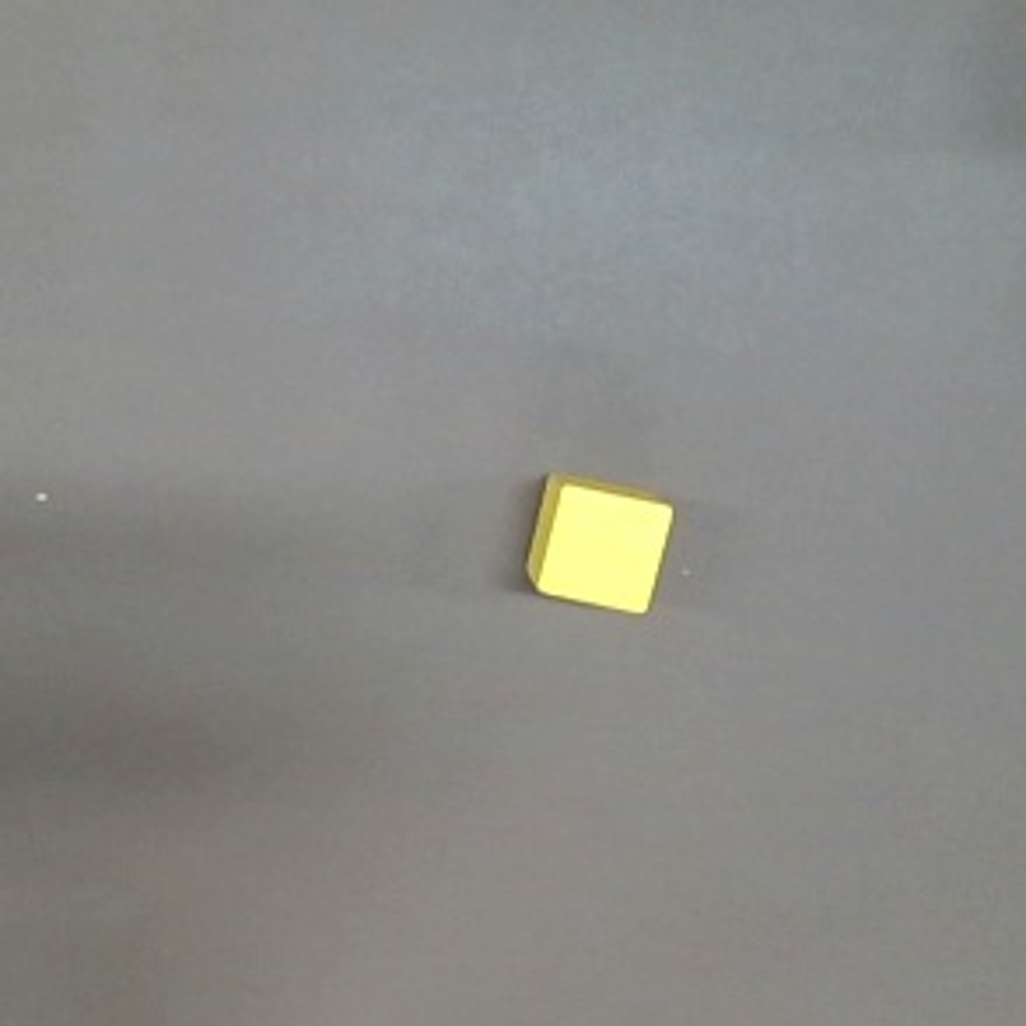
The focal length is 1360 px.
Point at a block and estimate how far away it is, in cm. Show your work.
Pixel: (607, 544)
Edge pixels: (534, 530), (664, 560)
Size in the image = sqrt((664 - 534)^2 + (560 - 530)^2) = 133 px
Actual size ≈ 5.8 cm
Distance from the camera = focal length * actual size / size in the image = 1360 * 5.8 / 133 = 59.3 cm
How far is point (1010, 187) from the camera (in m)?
0.598
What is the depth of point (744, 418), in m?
0.625
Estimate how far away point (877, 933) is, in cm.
68.2
